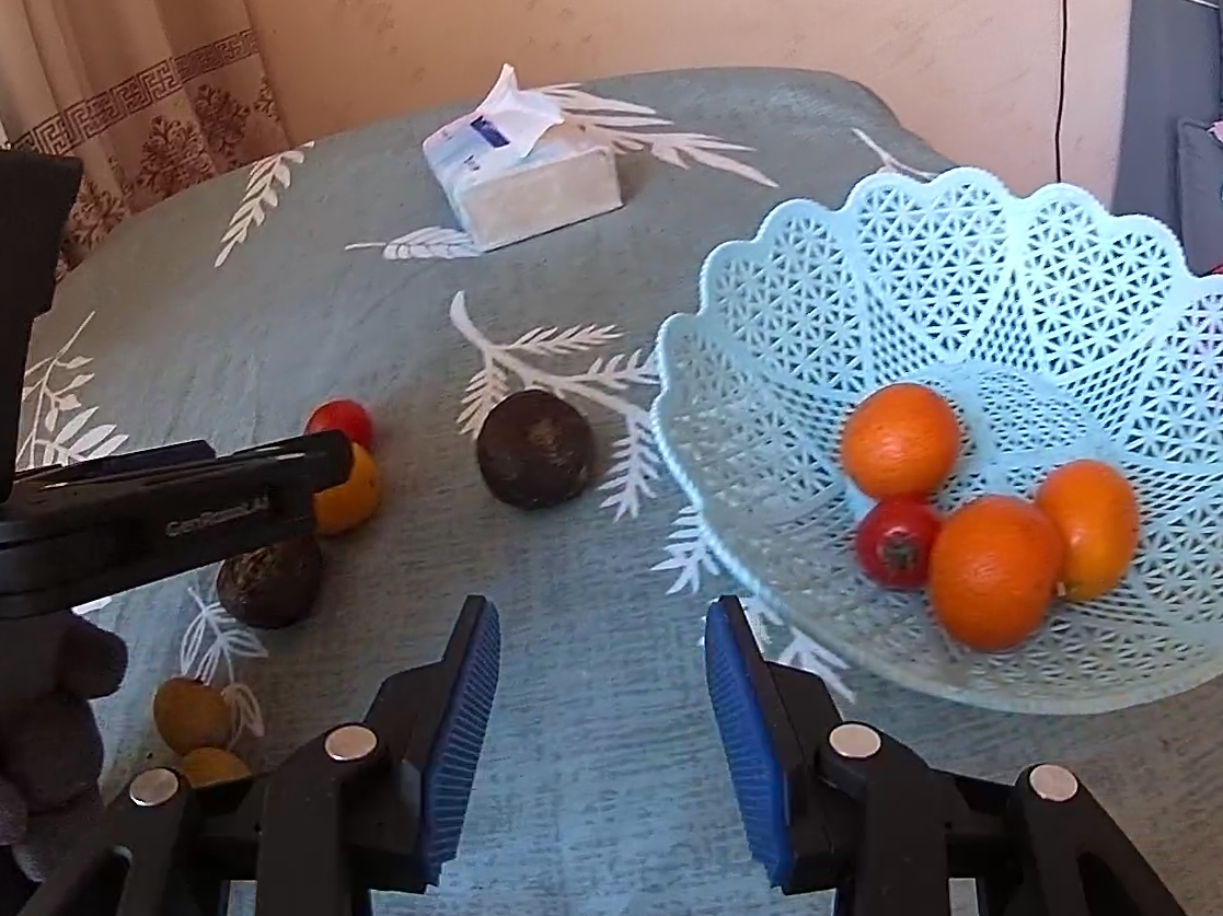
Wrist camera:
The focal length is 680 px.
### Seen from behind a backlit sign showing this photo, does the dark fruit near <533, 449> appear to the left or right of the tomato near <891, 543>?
right

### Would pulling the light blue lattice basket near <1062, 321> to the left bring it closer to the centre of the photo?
yes

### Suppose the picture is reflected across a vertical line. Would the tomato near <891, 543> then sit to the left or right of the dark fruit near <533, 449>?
left

